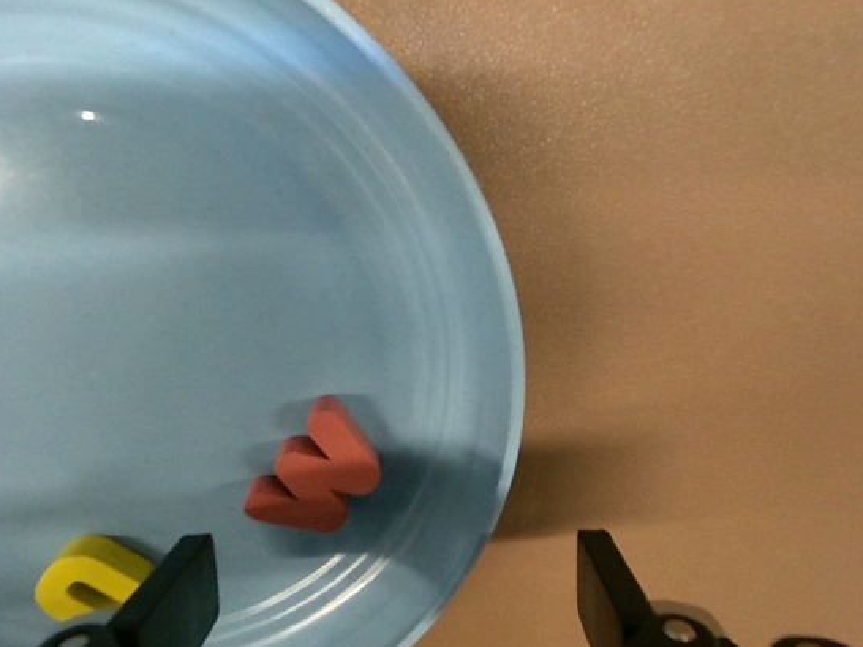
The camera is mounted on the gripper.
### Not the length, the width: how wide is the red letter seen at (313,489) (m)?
It measures about 0.023 m.

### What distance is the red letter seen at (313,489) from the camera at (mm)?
150 mm from the camera.

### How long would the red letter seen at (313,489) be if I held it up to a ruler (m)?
It's about 0.033 m long.

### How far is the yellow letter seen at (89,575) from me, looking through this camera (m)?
I'd say 0.153 m.

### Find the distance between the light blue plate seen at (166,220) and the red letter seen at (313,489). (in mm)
Close to 72 mm.

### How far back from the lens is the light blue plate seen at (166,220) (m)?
It's 0.135 m away.

